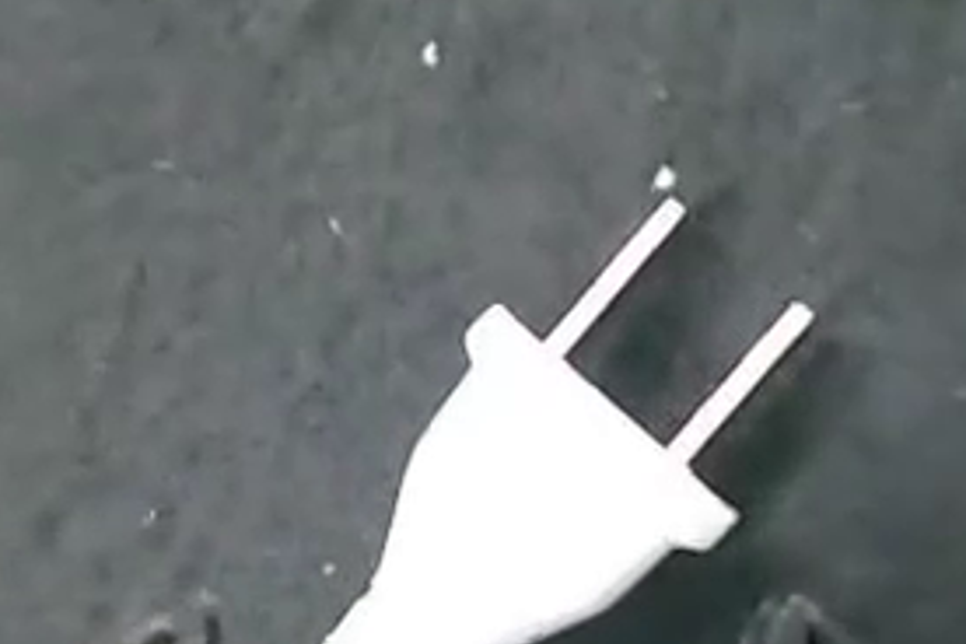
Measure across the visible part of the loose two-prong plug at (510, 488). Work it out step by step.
Actual size ~ 2.0 cm
Edges: (448, 401), (600, 615)
Apparent size = sqrt((600 - 448)**2 + (615 - 401)**2) = 262 px
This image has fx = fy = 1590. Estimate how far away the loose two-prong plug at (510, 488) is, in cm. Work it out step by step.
Distance from the camera = focal length * actual size / apparent size = 1590 * 2.0 / 262 = 12.1 cm
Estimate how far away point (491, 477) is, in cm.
12.1
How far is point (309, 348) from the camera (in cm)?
13.8
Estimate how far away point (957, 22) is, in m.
0.122
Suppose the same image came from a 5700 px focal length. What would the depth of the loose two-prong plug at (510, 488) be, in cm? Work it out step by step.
Distance from the camera = focal length * actual size / apparent size = 5700 * 2.0 / 262 = 43.5 cm
